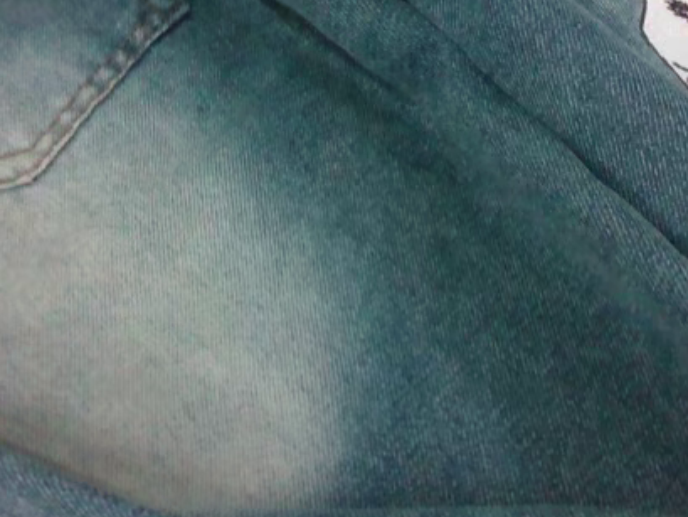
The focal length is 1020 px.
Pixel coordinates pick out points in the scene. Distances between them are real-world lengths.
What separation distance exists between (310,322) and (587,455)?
0.073m

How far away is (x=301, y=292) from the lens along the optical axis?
0.844 feet

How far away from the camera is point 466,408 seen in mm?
237

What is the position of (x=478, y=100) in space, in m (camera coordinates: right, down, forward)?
(0.035, -0.041, 0.262)

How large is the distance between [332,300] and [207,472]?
0.050 m

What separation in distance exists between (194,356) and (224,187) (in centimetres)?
4.8

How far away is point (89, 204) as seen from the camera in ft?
0.910

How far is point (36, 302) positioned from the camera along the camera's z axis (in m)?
0.265

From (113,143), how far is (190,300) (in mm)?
56

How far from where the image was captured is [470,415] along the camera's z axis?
0.775ft

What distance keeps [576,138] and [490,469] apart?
0.270 ft

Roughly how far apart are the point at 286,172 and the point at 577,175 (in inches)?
3.08

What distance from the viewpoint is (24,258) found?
0.892 ft

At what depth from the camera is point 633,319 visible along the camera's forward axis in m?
0.234

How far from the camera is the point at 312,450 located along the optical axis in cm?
23.7

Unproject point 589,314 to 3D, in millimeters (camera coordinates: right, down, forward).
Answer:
(58, 13, 240)

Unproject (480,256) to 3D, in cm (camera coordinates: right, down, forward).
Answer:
(3.4, 0.0, 25.4)

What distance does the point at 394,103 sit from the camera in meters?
0.280
